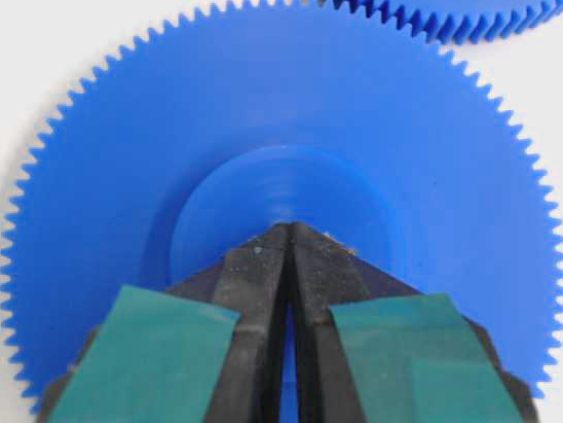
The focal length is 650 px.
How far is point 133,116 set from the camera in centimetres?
15.3

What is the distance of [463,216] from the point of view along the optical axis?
15.6cm

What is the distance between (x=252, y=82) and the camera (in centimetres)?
15.5

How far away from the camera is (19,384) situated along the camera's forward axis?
0.462 ft

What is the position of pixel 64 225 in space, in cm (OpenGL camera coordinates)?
(-5.1, -0.3, -15.2)

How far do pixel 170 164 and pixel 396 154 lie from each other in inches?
2.11

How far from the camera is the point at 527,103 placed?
14.7 cm

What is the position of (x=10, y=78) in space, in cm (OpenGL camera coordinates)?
(-6.0, 2.9, -14.3)

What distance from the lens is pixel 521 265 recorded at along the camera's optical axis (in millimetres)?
156

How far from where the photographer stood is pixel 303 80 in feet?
0.511

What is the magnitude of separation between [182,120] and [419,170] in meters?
0.057

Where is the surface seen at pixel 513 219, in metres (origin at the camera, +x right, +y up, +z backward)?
(0.055, -0.002, -0.156)

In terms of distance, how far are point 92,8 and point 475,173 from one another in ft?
0.314

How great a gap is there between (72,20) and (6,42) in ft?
0.050

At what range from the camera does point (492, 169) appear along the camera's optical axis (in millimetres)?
157

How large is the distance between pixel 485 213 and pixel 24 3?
11.6cm

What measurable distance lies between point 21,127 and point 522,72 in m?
0.112

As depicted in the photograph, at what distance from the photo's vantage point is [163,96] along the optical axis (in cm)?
15.4
